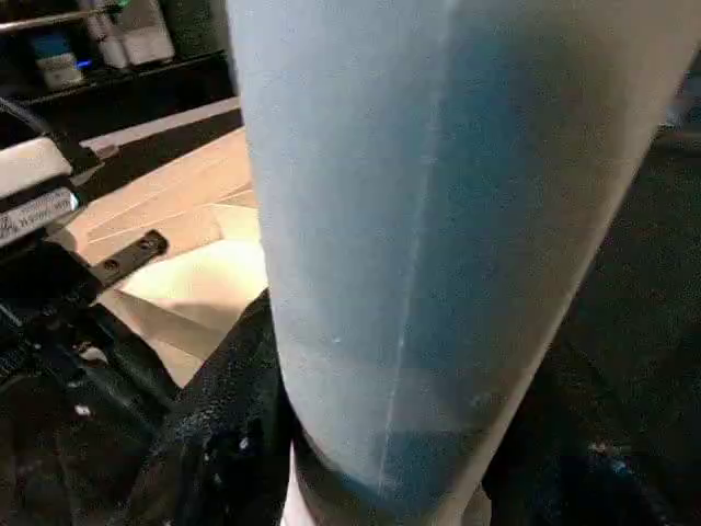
is the camera less than 2.7 cm away from the point at x=477, y=223
Reply YES or NO.
Answer: NO
Along the viewing direction, how far away is the point at x=234, y=457 in centimetres? Roughly is fine.
Answer: 6 cm
camera to the point at x=504, y=89 distance pls
Measure in centimetres. Roughly is fine.
Answer: 4 cm
At what distance from the camera does the point at x=410, y=460 appear in centimetres? Roughly is fine.
Answer: 7 cm
Figure out whether the point at x=447, y=38 or the point at x=233, y=454 is nearer the camera.
Answer: the point at x=447, y=38
